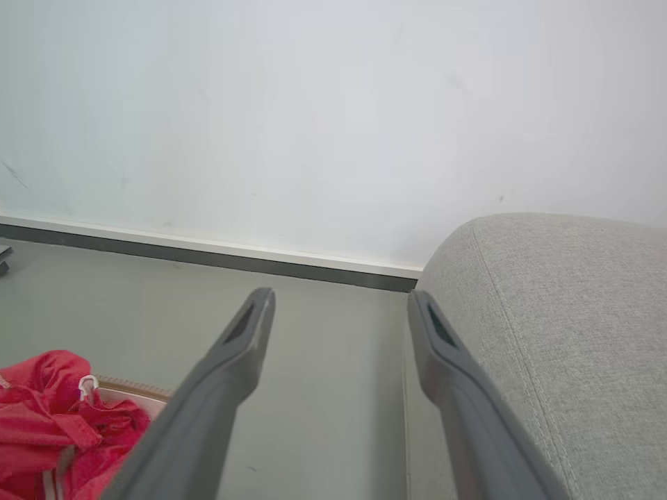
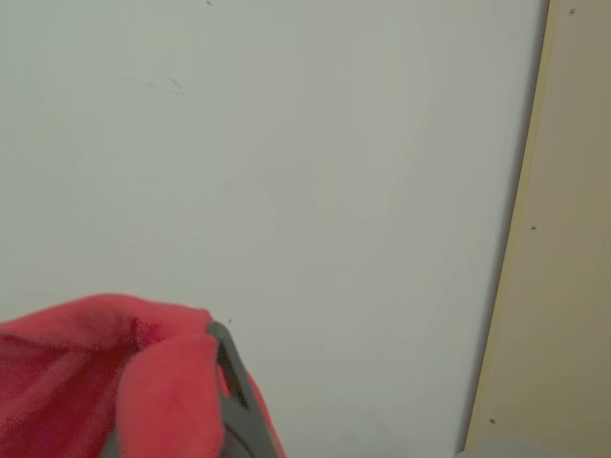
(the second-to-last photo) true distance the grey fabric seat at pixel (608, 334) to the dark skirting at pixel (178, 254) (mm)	808
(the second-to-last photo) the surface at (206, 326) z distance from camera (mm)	663
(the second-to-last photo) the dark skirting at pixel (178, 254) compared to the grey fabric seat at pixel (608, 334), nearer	grey fabric seat
